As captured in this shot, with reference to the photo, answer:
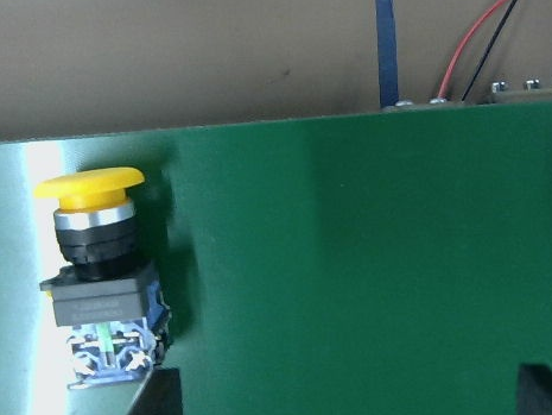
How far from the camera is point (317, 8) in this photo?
0.29 metres

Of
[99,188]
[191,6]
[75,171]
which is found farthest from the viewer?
[191,6]

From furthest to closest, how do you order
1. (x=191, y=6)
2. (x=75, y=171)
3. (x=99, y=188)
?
(x=191, y=6)
(x=75, y=171)
(x=99, y=188)

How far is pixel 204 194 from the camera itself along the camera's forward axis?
9.14 inches

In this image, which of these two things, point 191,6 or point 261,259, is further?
point 191,6

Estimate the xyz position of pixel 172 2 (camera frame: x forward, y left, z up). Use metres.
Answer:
(0.295, 0.056, 0.110)

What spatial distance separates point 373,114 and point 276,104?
8.3 cm

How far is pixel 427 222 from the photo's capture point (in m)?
0.23

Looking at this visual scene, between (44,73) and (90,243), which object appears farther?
(44,73)

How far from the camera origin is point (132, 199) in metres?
0.23

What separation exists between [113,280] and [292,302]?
72mm

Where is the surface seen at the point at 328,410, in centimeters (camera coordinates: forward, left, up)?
(23.5, -2.2, -8.5)

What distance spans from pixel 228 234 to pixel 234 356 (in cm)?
5.1

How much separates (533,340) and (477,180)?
72mm

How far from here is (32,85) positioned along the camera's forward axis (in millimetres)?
301

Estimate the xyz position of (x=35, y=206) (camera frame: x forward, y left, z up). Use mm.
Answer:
(236, 100, 1)

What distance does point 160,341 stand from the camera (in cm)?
23.0

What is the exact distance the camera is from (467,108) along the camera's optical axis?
0.22 m

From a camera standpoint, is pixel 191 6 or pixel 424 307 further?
pixel 191 6

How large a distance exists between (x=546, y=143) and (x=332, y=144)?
0.09 meters

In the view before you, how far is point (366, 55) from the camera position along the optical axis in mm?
293

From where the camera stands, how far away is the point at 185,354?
0.24 meters

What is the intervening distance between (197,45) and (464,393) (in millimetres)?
214
